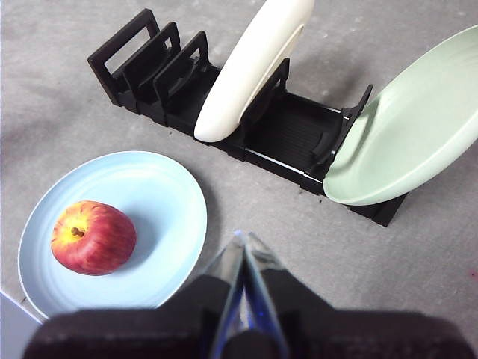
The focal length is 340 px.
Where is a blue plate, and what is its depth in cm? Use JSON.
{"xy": [146, 185], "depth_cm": 40.3}
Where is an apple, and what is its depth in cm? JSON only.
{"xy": [93, 237], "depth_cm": 30.6}
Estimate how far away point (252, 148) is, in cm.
40.5
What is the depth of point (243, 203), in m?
0.386
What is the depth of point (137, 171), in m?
0.410
